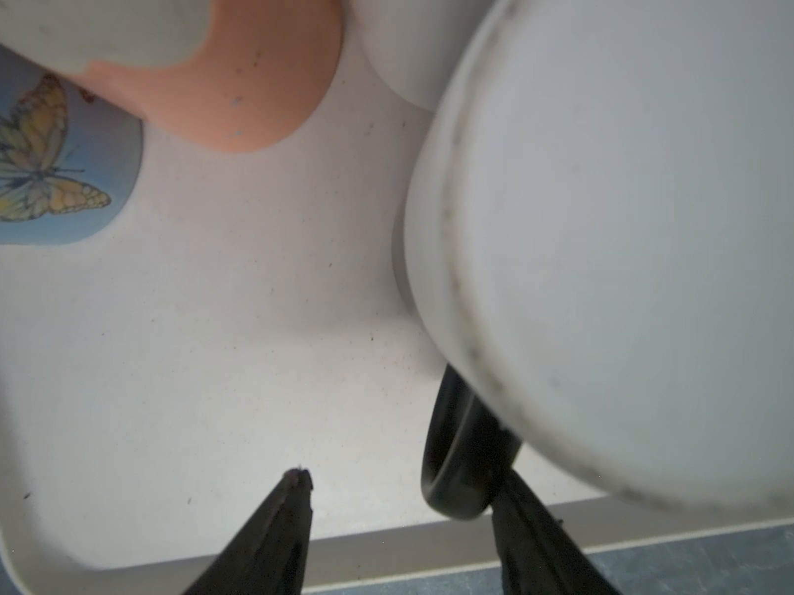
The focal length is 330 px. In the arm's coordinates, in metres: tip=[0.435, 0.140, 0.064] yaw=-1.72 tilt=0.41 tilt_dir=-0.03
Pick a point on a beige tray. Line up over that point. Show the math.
Beige tray: at (194, 361)
Where the gripper would land: (403, 412)
Gap right in the image ≈ -0.091 m
Gap up in the image ≈ 0.021 m
Image right, in the arm's axes = (cos(yaw), sin(yaw)) = (cos(-1.72), sin(-1.72)) = (-0.149, -0.989)
Image up, in the arm's axes = (-sin(yaw), cos(yaw)) = (0.989, -0.149)
Move = gap right · image right + gap up · image up = -0.091 · (-0.149, -0.989) + 0.021 · (0.989, -0.149) = (0.034, 0.087) m
New position = tip + move = (0.435, 0.140) + (0.034, 0.087) = (0.469, 0.227) m
Length of the move = √(0.034² + 0.087²) = 0.093 m
Lined up before moving (within 0.02 m)? 0.093 ≥ 0.02, so no
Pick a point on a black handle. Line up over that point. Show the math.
Black handle: at (450, 452)
Where the gripper would land: (403, 412)
Gap right in the image ≈ 0.014 m
Gap up in the image ≈ 0.013 m (measured in the arm's xy plane; from this camera angle, the point appears below the landing spot)
Image right, in the arm's axes = (cos(yaw), sin(yaw)) = (cos(-1.72), sin(-1.72)) = (-0.149, -0.989)
Image up, in the arm's axes = (-sin(yaw), cos(yaw)) = (0.989, -0.149)
Move = gap right · image right + gap up · image up = 0.014 · (-0.149, -0.989) + 0.013 · (0.989, -0.149) = (0.011, -0.016) m
New position = tip + move = (0.435, 0.140) + (0.011, -0.016) = (0.446, 0.124) m
Length of the move = √(0.011² + (-0.016)²) = 0.019 m
Lined up before moving (within 0.02 m)? 0.019 < 0.02, so yes
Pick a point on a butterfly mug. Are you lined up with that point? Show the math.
Butterfly mug: at (13, 170)
Where the gripper would land: (403, 412)
Gap right in the image ≈ -0.112 m
Gap up in the image ≈ 0.085 m
Image right, in the arm's axes = (cos(yaw), sin(yaw)) = (cos(-1.72), sin(-1.72)) = (-0.149, -0.989)
Image up, in the arm's axes = (-sin(yaw), cos(yaw)) = (0.989, -0.149)
Move = gap right · image right + gap up · image up = -0.112 · (-0.149, -0.989) + 0.085 · (0.989, -0.149) = (0.101, 0.098) m
New position = tip + move = (0.435, 0.140) + (0.101, 0.098) = (0.536, 0.238) m
Length of the move = √(0.101² + 0.098²) = 0.141 m
Lined up (within 0.02 m)? 0.141 ≥ 0.02, so no
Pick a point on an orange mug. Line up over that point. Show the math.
Orange mug: at (224, 87)
Where the gripper would land: (403, 412)
Gap right in the image ≈ -0.048 m
Gap up in the image ≈ 0.104 m
Image right, in the arm's axes = (cos(yaw), sin(yaw)) = (cos(-1.72), sin(-1.72)) = (-0.149, -0.989)
Image up, in the arm's axes = (-sin(yaw), cos(yaw)) = (0.989, -0.149)
Move = gap right · image right + gap up · image up = -0.048 · (-0.149, -0.989) + 0.104 · (0.989, -0.149) = (0.110, 0.032) m
New position = tip + move = (0.435, 0.140) + (0.110, 0.032) = (0.545, 0.172) m
Length of the move = √(0.110² + 0.032²) = 0.115 m
Lined up before moving (within 0.02 m)? 0.115 ≥ 0.02, so no
